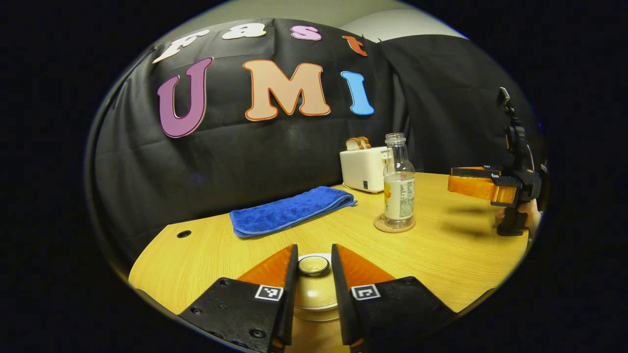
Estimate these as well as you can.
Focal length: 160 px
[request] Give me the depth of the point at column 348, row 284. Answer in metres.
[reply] 0.08 metres
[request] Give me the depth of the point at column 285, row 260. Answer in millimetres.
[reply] 118 millimetres
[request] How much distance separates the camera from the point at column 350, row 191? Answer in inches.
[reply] 23 inches
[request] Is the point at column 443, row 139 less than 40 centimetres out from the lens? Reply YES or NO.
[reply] NO
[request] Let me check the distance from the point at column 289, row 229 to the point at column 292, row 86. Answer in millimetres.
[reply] 583 millimetres
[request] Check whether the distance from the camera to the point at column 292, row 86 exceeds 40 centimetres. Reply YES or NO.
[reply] YES
